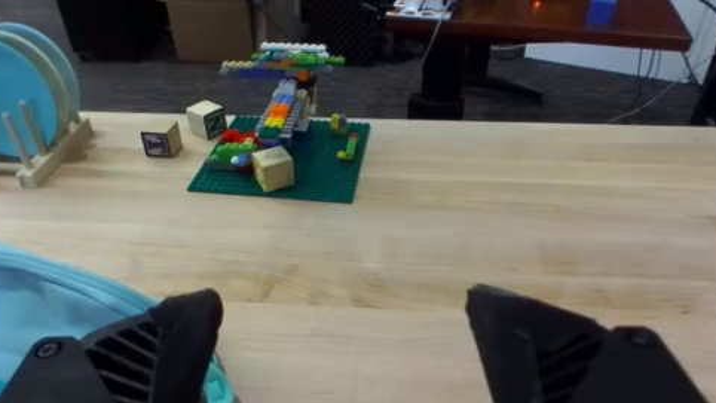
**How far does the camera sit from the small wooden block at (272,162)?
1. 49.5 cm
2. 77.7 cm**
1.

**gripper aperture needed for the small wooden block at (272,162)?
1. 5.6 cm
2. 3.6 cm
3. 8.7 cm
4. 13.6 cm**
2.

